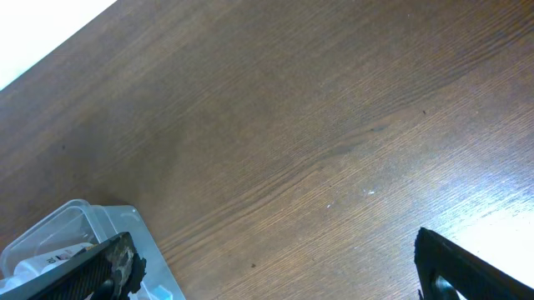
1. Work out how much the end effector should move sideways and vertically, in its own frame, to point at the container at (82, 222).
22.3 centimeters left and 14.5 centimeters down.
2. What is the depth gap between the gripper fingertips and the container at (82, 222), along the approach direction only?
18.6 centimeters.
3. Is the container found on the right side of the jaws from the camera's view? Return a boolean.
False
